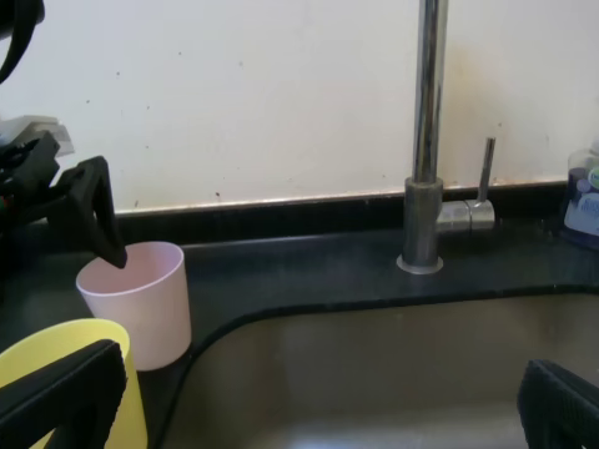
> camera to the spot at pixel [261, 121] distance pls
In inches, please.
Somewhere near 18.4in.
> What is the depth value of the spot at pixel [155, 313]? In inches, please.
It's roughly 12.1in from the lens.
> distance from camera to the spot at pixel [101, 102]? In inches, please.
The spot at pixel [101, 102] sits about 18.0in away.
